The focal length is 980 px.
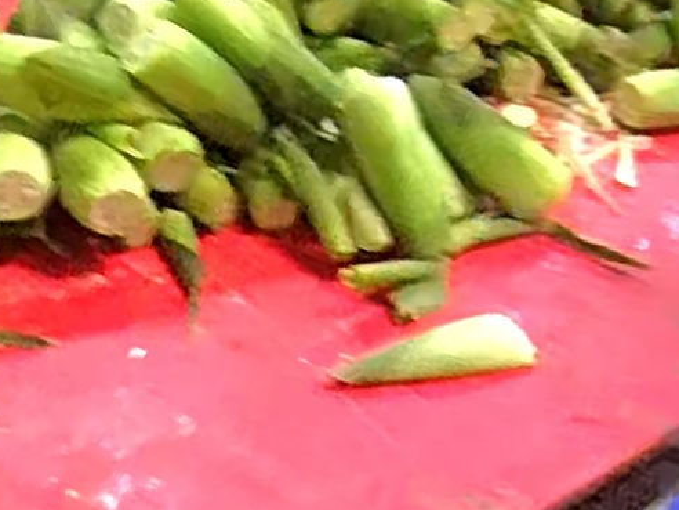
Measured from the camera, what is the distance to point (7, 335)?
0.822 metres

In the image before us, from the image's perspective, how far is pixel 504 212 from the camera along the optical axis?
3.471 ft

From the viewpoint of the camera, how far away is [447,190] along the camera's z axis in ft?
3.376

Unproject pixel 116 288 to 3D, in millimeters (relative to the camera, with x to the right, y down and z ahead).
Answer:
(-208, 31, 906)

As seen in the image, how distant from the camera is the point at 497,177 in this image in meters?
1.078

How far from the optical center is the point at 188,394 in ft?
2.649

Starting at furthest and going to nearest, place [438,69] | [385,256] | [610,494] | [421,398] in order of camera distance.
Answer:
[438,69] → [385,256] → [421,398] → [610,494]

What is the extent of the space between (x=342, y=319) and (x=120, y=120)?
0.277 m

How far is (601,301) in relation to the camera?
0.991 meters

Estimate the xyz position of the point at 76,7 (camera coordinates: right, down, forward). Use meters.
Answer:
(-0.288, -0.271, 1.038)

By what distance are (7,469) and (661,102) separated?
0.908 meters

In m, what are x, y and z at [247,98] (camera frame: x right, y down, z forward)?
(-0.093, -0.158, 0.983)

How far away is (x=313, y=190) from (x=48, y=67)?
0.292 metres

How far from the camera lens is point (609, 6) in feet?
4.508

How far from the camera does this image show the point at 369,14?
1.130 meters

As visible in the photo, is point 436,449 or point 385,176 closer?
point 436,449

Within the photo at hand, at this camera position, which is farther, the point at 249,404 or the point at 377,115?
the point at 377,115

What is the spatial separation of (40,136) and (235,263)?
0.224 meters

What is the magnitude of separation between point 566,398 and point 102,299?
1.360 feet

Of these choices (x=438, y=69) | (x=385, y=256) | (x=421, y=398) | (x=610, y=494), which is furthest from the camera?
(x=438, y=69)

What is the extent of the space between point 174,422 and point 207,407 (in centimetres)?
3.2

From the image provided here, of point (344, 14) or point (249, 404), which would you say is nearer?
point (249, 404)

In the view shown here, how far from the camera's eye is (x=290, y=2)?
107.4cm
